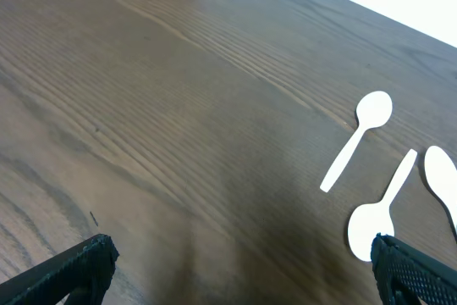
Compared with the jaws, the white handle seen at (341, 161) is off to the right.
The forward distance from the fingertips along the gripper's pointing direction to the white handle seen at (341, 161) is 17.5 centimeters.
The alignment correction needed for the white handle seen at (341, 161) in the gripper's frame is 10.2 centimeters to the right and 5.7 centimeters down.
